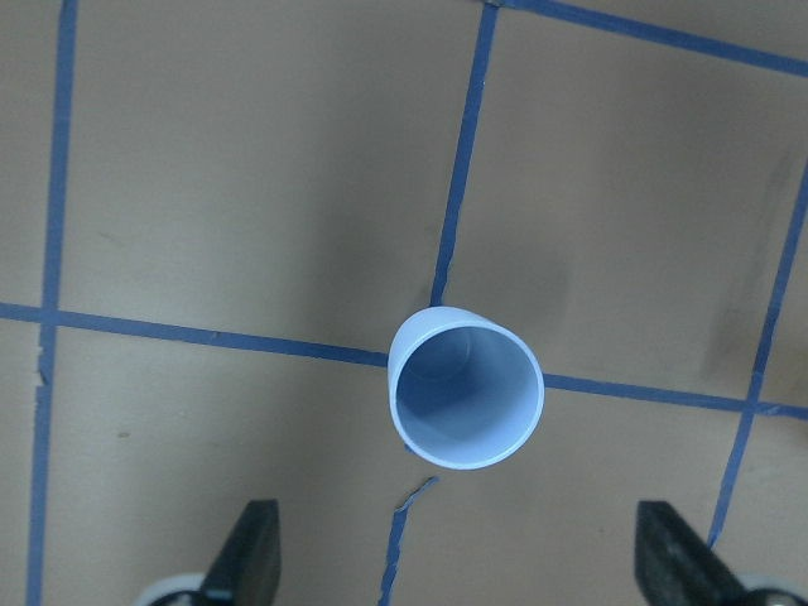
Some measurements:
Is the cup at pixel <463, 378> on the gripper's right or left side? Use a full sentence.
In this image, the cup at pixel <463, 378> sits on the gripper's right.
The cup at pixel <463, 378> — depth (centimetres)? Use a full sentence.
Measured from the camera, the cup at pixel <463, 378> is 39 cm away.
